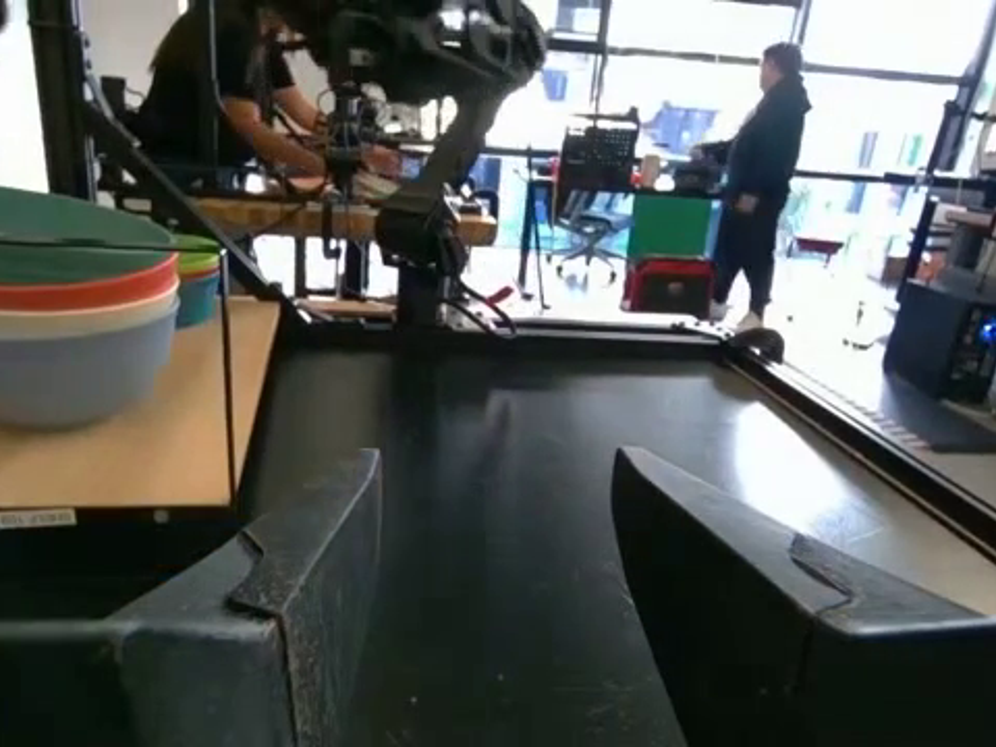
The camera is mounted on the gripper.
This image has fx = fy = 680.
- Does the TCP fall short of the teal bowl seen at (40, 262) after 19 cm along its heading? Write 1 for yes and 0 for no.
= 1
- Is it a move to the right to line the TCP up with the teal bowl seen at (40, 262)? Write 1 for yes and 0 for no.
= 0
